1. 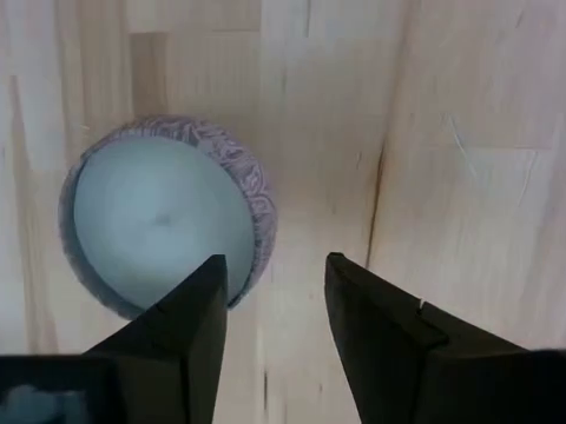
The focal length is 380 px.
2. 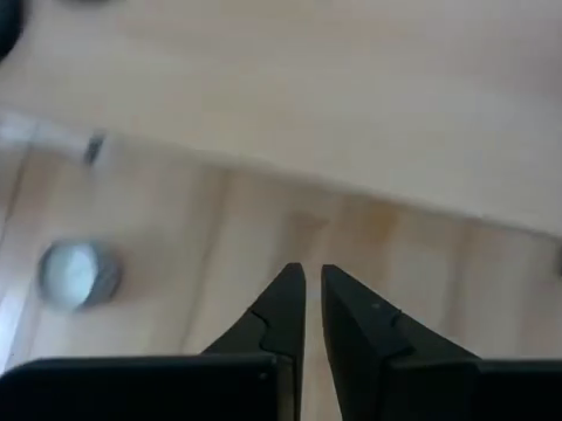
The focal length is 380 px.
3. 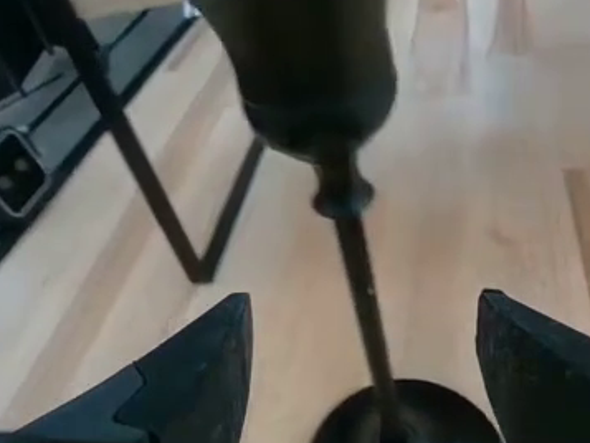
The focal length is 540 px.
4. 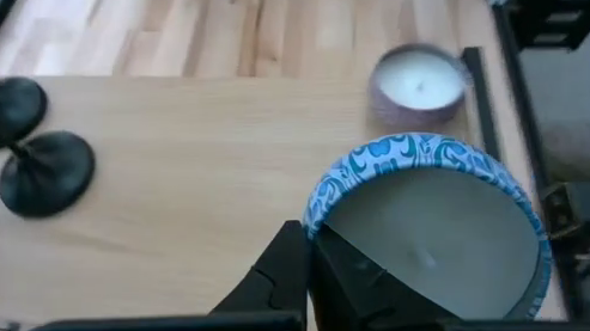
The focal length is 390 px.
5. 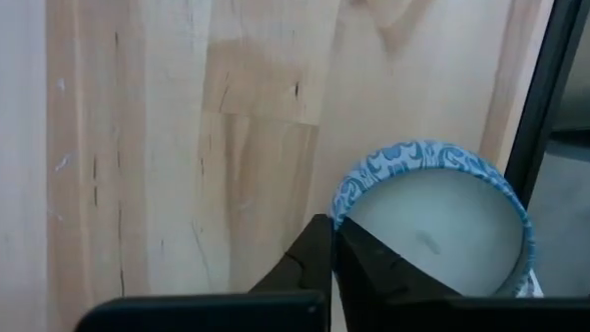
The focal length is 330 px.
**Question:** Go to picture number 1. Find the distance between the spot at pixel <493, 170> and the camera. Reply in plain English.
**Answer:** The distance from the camera to the spot at pixel <493, 170> is 0.12 m.

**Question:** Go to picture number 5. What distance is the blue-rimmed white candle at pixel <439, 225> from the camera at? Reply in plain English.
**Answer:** The camera is separated from the blue-rimmed white candle at pixel <439, 225> by 0.11 m.

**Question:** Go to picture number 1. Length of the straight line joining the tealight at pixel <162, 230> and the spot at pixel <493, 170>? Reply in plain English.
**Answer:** Between the tealight at pixel <162, 230> and the spot at pixel <493, 170>, the distance is 0.11 m.

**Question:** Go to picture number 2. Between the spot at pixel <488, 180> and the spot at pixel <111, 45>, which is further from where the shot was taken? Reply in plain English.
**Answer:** Comparing the spot at pixel <488, 180> and the spot at pixel <111, 45>, the more distant object is the spot at pixel <111, 45>.

